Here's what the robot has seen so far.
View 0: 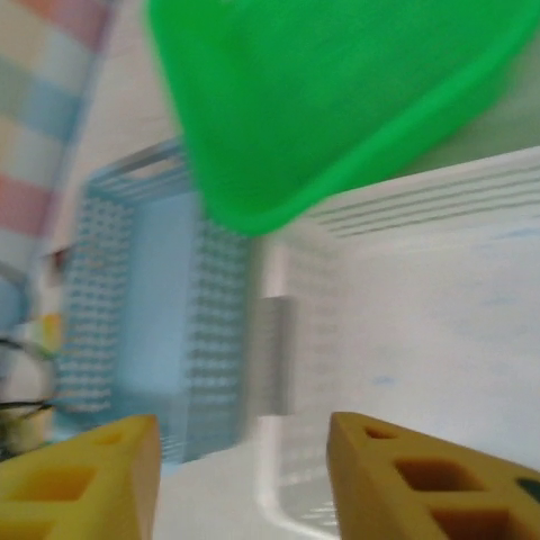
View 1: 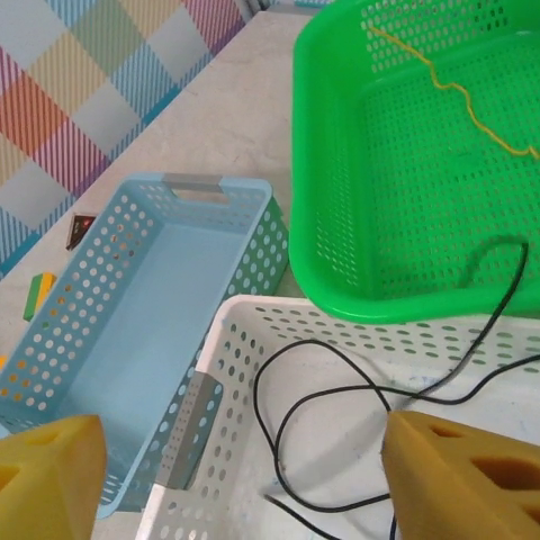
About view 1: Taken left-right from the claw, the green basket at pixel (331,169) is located 8.3 cm right.
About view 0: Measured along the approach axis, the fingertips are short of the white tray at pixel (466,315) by 19.0 cm.
